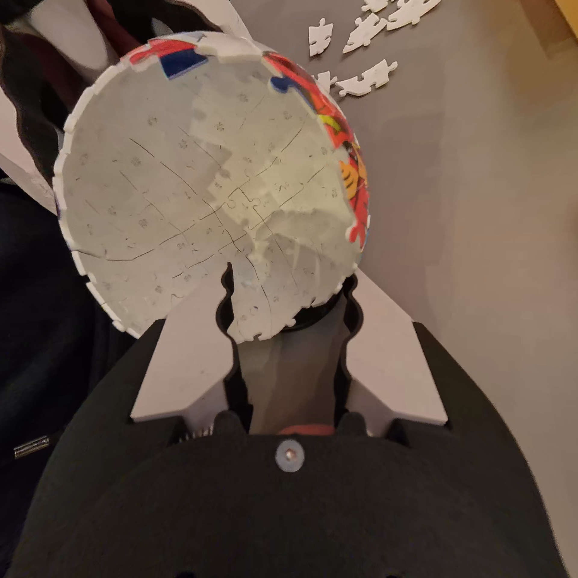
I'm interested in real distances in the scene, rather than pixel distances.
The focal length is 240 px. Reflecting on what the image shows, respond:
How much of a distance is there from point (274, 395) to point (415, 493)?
0.412ft

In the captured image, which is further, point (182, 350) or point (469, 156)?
point (469, 156)

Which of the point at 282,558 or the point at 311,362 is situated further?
the point at 311,362

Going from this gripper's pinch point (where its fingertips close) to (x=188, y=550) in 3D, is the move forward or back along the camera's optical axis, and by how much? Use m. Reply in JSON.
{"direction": "back", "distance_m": 0.114}

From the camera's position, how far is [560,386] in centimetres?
10.9

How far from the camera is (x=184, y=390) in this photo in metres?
0.066

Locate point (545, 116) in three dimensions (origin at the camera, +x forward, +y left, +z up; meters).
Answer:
(0.141, -0.148, 0.100)

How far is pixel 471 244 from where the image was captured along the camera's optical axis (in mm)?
139

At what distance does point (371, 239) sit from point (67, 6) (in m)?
0.201

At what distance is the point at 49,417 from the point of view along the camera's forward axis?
17.7 cm

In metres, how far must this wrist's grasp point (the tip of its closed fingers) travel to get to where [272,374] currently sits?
0.075

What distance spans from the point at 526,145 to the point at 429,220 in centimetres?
6.5

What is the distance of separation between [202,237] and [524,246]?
0.564ft

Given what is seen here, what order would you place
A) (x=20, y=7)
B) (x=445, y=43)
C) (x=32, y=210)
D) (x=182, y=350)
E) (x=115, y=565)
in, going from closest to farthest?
(x=115, y=565) < (x=182, y=350) < (x=20, y=7) < (x=445, y=43) < (x=32, y=210)

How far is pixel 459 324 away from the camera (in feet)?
0.429

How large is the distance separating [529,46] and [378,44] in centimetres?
10.7

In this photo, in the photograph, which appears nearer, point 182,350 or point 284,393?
point 182,350

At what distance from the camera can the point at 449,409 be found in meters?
0.062

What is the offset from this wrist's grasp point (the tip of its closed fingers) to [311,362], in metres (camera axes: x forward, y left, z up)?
(0.005, -0.014, -0.062)

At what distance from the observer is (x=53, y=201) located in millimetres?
101

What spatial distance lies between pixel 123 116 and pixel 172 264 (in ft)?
0.203

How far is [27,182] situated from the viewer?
99 millimetres

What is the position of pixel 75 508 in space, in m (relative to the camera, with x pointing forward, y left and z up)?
(0.045, 0.040, -0.041)

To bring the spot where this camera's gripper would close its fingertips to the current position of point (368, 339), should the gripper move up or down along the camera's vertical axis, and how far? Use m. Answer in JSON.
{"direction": "down", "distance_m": 0.032}

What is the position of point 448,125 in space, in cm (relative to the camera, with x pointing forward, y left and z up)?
(16.3, -10.7, 11.0)

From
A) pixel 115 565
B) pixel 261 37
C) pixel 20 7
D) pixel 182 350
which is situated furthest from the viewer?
pixel 261 37

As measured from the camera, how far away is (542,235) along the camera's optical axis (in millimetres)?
126
